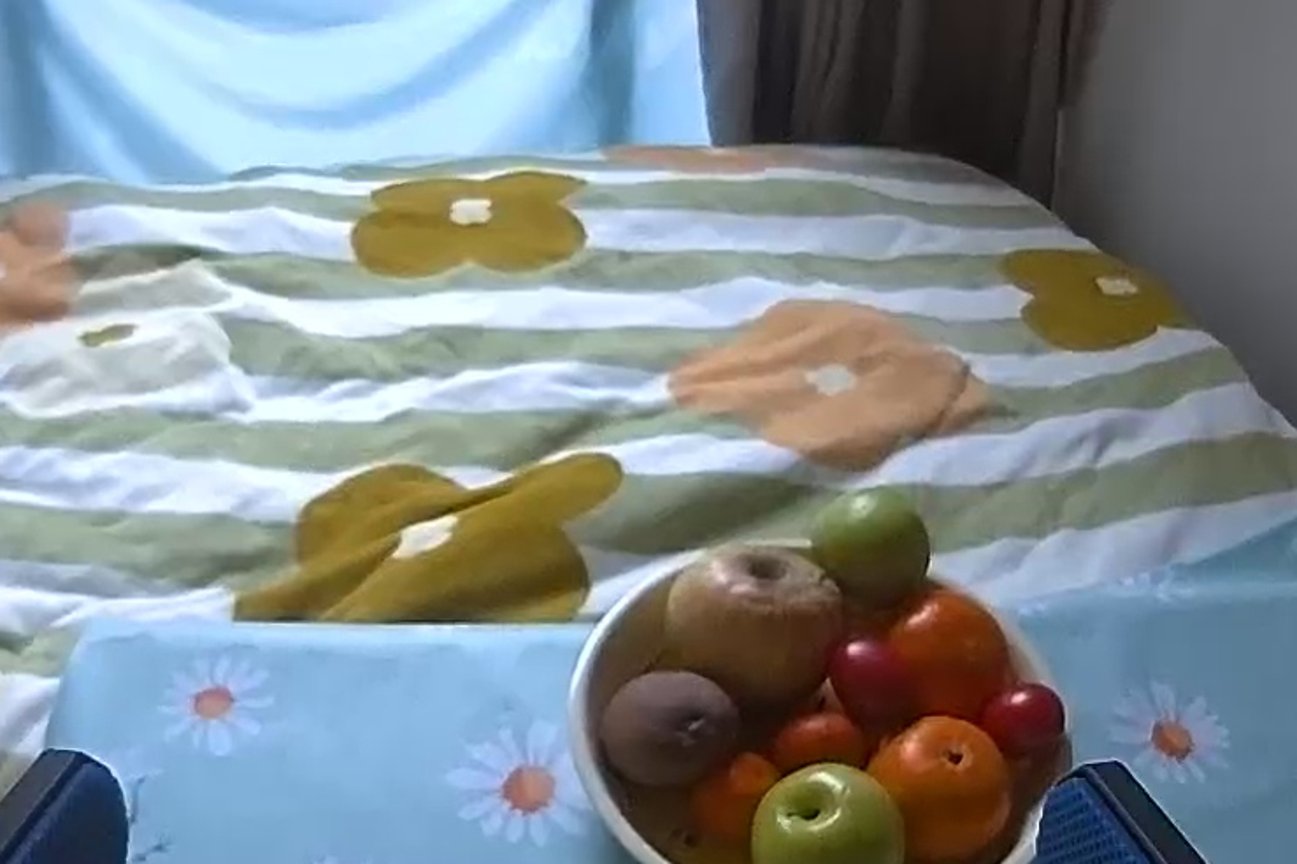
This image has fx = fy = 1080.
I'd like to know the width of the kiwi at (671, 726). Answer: About 5.2 cm
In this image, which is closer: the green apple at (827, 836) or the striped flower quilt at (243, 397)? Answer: The green apple
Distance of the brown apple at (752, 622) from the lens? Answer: About 40.5 cm
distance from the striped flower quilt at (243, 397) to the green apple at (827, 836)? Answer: About 76.9 cm
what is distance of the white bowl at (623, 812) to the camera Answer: About 37.8 cm
